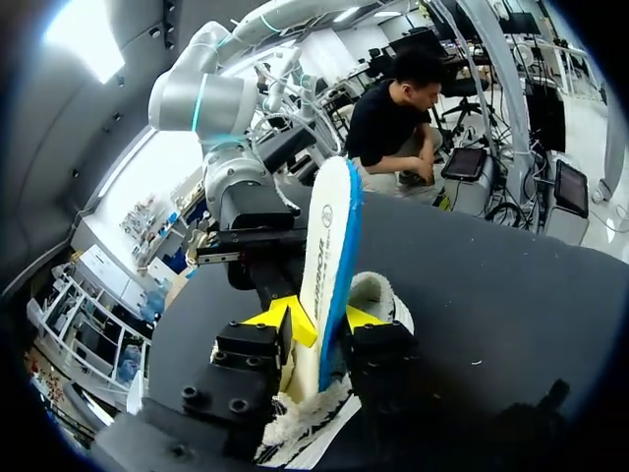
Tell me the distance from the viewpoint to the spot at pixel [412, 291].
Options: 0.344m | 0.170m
0.170m
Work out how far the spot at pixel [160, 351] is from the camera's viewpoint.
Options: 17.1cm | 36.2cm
36.2cm
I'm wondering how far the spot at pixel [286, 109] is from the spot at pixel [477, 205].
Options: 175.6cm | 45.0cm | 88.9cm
175.6cm
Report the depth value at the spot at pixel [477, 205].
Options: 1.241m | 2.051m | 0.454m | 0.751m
0.751m
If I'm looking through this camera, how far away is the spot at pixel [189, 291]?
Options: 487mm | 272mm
487mm
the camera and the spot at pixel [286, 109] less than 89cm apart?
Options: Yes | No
No
